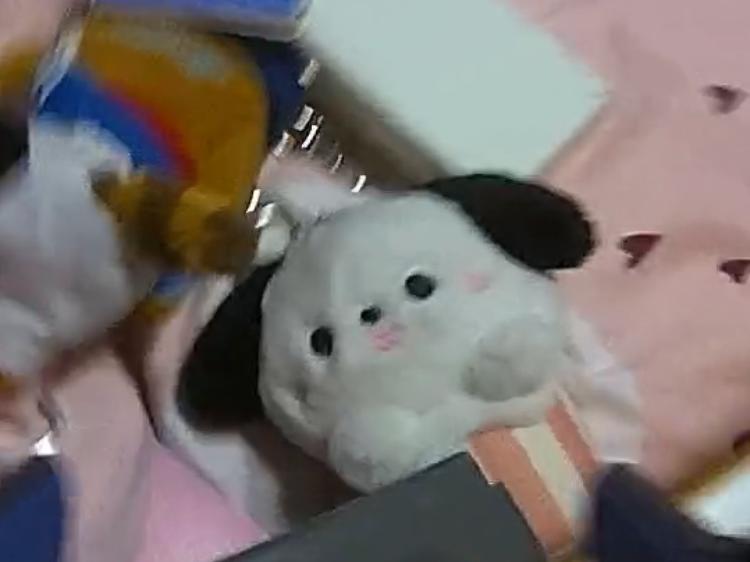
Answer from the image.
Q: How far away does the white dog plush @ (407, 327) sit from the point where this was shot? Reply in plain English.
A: The white dog plush @ (407, 327) sits 23.2 centimetres from the camera.
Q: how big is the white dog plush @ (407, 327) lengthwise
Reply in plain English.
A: Along its longest axis, the white dog plush @ (407, 327) measures 11.0 centimetres.
